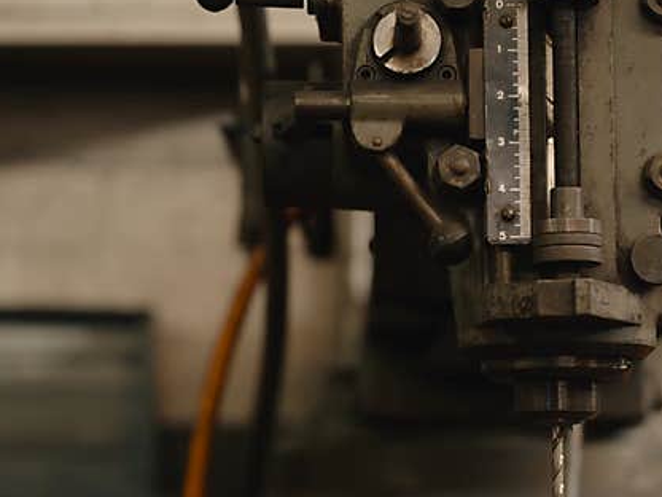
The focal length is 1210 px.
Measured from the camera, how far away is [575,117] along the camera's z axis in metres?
0.81

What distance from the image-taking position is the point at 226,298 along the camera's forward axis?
7.22 feet

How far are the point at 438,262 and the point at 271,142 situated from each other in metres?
0.16

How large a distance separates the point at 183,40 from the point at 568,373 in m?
1.25

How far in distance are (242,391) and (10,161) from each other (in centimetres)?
60

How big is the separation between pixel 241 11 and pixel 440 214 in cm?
33

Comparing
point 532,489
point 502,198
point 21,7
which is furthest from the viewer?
point 21,7

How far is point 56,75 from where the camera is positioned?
2.18 m

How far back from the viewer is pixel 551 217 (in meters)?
0.79

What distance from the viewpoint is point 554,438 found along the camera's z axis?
808mm

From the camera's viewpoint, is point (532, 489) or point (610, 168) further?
point (532, 489)

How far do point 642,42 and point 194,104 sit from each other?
4.76ft

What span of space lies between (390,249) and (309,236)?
0.99 ft

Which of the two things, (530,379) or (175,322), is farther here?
(175,322)

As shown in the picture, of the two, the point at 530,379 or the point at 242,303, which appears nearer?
the point at 530,379

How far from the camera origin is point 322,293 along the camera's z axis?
7.13 feet

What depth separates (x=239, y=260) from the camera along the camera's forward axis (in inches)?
86.8

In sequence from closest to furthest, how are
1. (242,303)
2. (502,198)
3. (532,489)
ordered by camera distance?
(502,198) < (532,489) < (242,303)

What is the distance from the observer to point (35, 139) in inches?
87.5

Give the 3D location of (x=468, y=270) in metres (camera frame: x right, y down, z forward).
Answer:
(0.09, 0.01, 0.81)

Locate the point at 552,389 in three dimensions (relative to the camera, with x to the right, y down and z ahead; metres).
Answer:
(0.15, 0.09, 0.80)

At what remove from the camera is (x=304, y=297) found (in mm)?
2174

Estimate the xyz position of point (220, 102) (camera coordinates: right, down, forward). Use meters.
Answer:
(-0.20, -0.26, 2.20)
